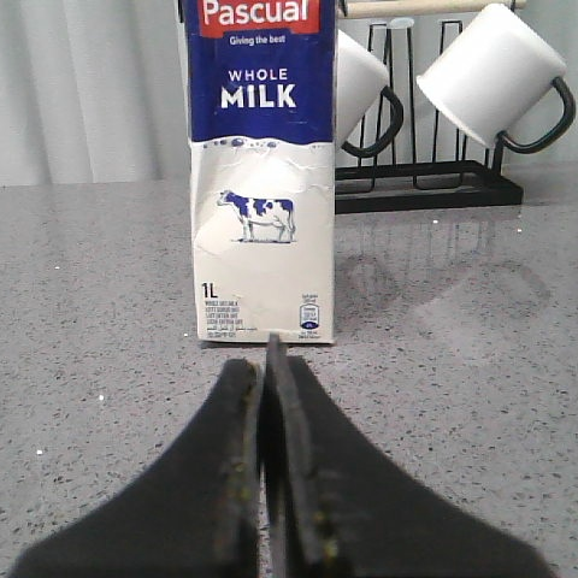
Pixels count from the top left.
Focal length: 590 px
Given a maximum jaw aperture of 70 millimeters, is the cup too wide to be grasped between the jaws? Answer yes or no.

Yes.

Would moving the cup left or right bring it to the horizontal centre of the image?

Left.

Moving the milk so it sits at the cup: farther from the camera, or closer to the camera?

Farther.

The cup is the destination. Which way should the milk be pushed: left or right?

Right.

